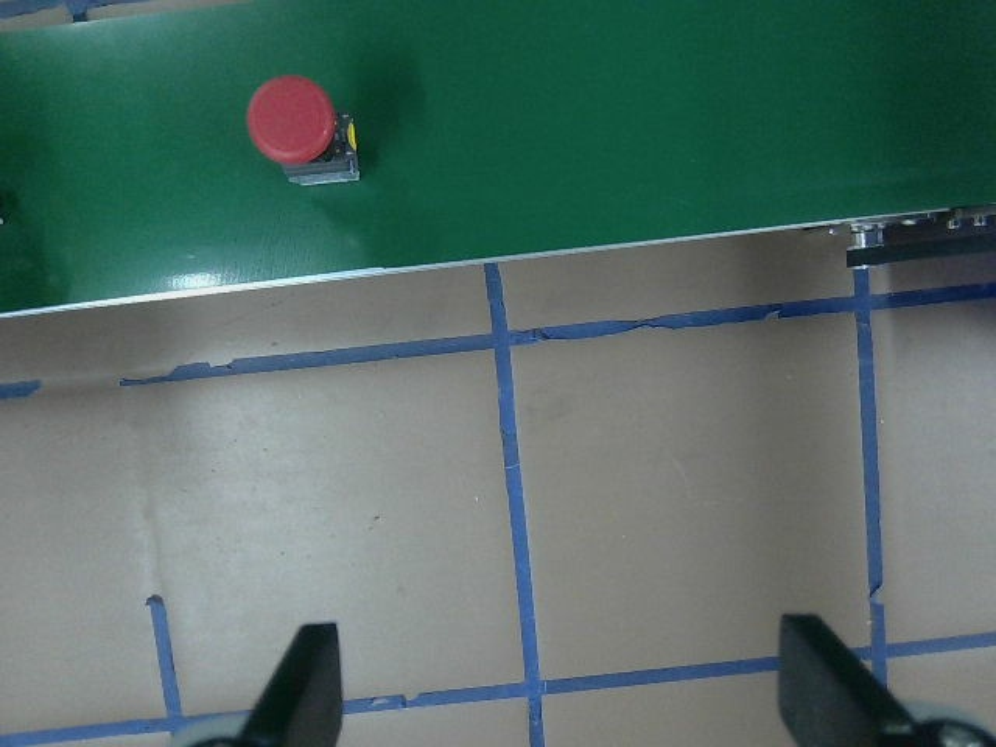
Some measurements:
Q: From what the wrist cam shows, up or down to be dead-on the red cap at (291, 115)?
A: up
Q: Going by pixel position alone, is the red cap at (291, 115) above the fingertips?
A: yes
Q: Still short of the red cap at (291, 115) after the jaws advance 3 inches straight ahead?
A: yes
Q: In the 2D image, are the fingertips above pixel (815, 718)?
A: yes
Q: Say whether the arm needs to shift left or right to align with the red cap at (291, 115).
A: left
